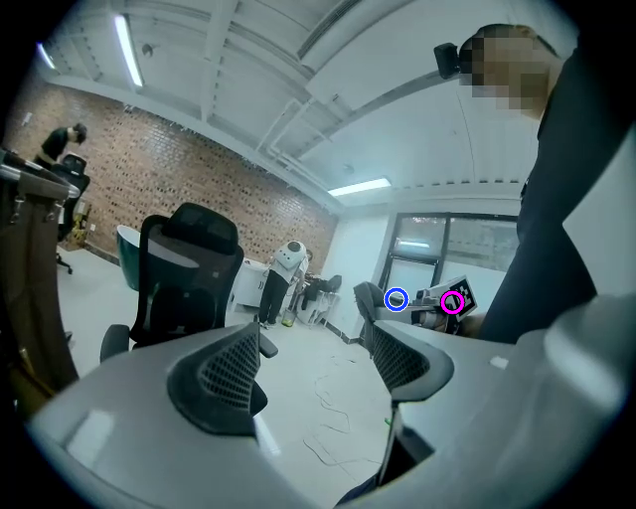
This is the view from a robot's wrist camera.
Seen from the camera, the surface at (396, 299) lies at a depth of 8 feet.
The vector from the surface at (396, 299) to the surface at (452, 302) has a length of 9 feet.
